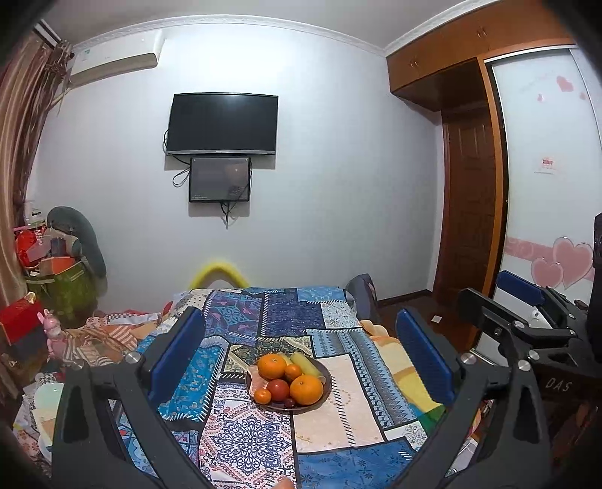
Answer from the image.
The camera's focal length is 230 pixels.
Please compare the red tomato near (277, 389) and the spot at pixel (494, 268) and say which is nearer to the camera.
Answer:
red tomato near (277, 389)
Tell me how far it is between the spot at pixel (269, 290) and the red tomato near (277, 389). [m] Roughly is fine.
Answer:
0.5
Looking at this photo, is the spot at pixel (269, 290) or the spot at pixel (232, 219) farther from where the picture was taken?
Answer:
spot at pixel (232, 219)
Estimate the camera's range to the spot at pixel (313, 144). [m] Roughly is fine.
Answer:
1.6
